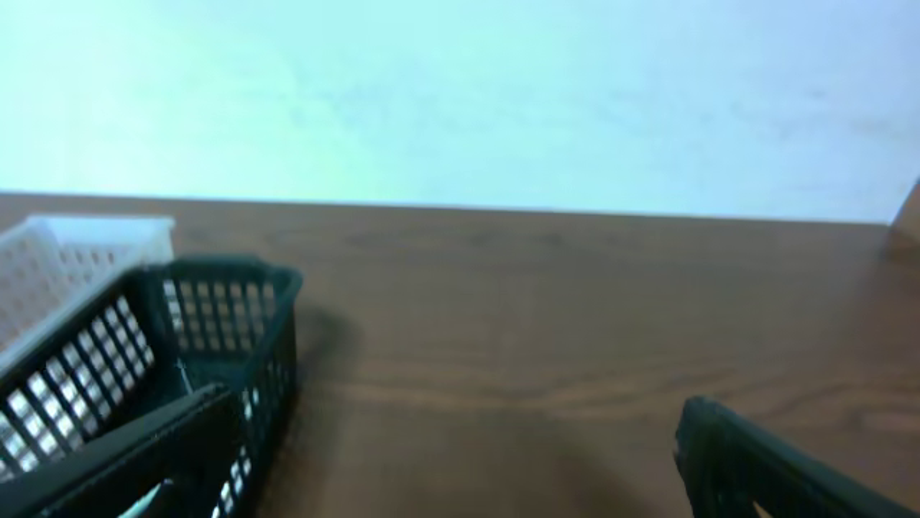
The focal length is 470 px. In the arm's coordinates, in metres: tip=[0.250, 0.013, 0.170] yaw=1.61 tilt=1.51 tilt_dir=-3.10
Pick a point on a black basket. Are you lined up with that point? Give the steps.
Black basket: pixel (187, 328)
Going straight down, the gripper lands: below the image
Offset right in the image: about -0.208 m
Offset up in the image: about 0.213 m
Image right, in the arm's axes = (cos(yaw), sin(yaw)) = (cos(1.61), sin(1.61)) = (-0.039, 0.999)
Image up, in the arm's axes = (-sin(yaw), cos(yaw)) = (-0.999, -0.039)
Move = offset right * image right + offset up * image up = -0.208 * (-0.039, 0.999) + 0.213 * (-0.999, -0.039) = (-0.205, -0.216) m
Target = tip + move = (0.250, 0.013) + (-0.205, -0.216) = (0.045, -0.203) m
Distance to move = sqrt((-0.205)^2 + (-0.216)^2) = 0.298 m
Lined up (within 0.02 m)? 0.298 >= 0.02, so no
